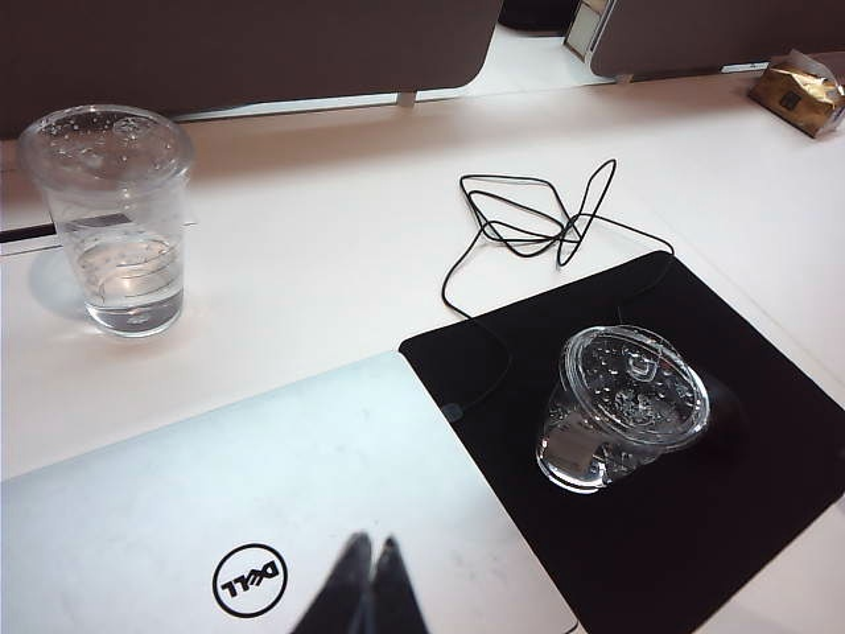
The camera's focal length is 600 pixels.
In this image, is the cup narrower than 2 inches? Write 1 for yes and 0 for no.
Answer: 0
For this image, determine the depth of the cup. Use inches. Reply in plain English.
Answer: Roughly 14.6 inches from the viewpoint.
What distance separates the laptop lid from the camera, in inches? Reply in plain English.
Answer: Roughly 14.1 inches.
